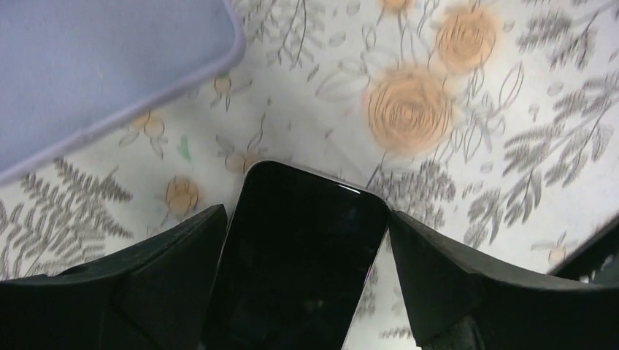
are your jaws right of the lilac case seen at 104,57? Yes
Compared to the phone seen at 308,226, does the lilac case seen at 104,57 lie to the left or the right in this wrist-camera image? left
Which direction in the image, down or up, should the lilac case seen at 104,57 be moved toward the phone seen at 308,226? down
